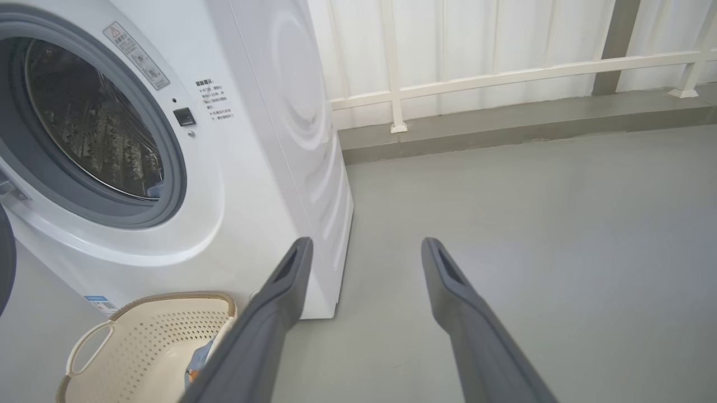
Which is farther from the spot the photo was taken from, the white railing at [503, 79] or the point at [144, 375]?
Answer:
the white railing at [503, 79]
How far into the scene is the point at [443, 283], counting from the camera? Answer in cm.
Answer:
8.3 centimetres
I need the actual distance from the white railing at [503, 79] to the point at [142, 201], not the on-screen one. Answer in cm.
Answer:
124.1 centimetres
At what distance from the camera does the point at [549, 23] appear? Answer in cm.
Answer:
98.2 centimetres
